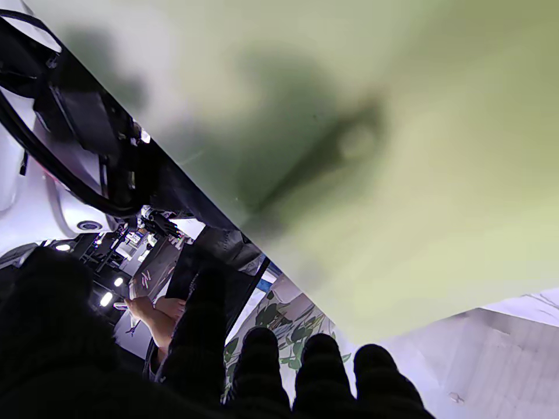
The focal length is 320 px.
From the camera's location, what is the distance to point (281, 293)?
90.6 cm

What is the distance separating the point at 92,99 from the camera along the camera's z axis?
122 mm

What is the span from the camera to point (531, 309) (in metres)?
0.379

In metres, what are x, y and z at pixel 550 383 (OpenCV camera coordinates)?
(0.352, 0.226, 0.427)

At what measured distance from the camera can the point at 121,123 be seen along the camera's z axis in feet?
0.462

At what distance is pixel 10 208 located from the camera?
15.1 cm

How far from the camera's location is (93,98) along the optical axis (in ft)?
0.400

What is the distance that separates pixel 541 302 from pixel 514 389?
181 mm

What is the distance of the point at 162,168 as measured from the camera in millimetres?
175

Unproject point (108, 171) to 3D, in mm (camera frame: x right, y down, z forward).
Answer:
(-88, -19, 157)

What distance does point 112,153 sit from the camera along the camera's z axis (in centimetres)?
15.1

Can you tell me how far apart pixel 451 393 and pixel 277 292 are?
1.662ft

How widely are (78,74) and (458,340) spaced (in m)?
0.588

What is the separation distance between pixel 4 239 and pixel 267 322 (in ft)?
2.409
